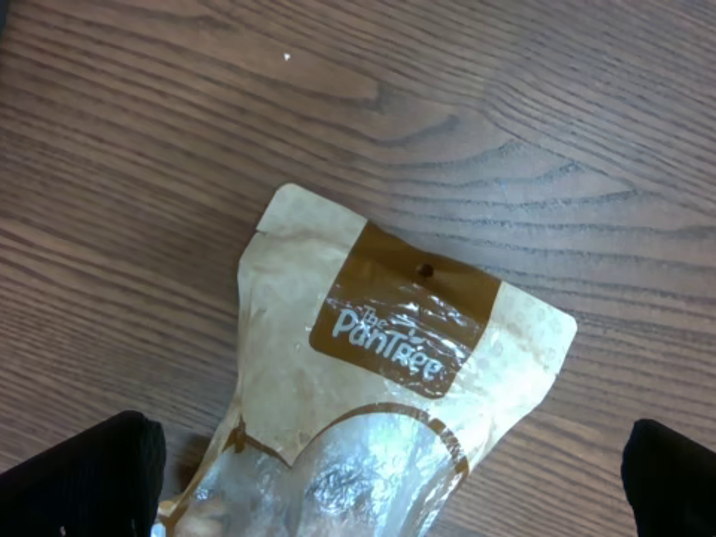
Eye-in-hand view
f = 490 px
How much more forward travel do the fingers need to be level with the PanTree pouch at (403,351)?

10.9 centimeters

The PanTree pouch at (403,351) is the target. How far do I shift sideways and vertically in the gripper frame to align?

0.6 centimeters right and 5.6 centimeters down

